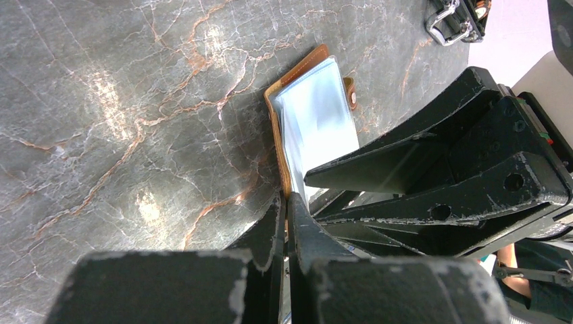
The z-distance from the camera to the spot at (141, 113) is 14 cm.
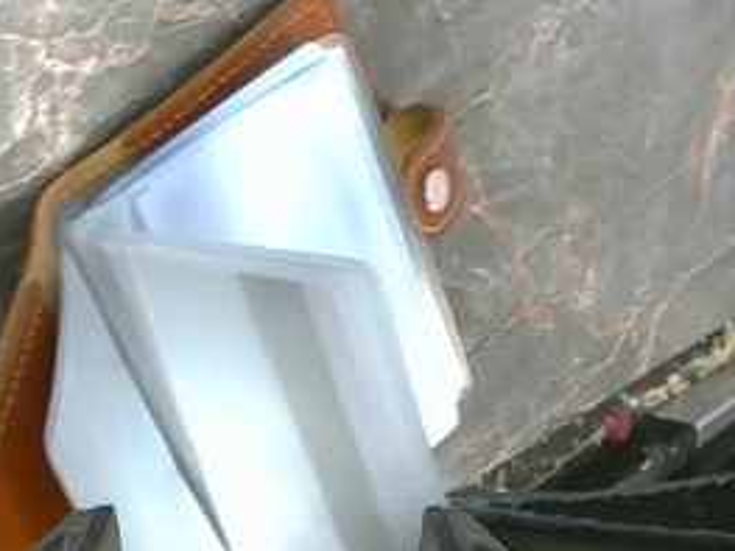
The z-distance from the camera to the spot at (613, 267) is 37 cm.
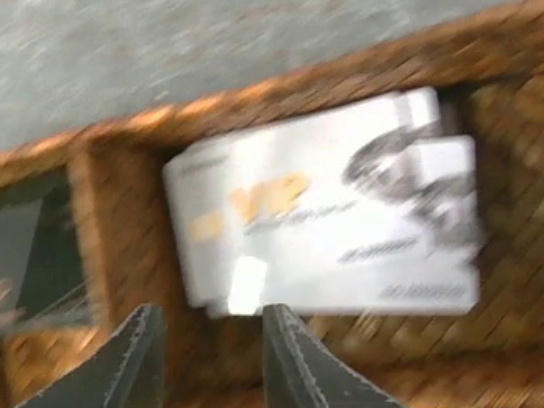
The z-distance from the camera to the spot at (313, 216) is 23 cm.
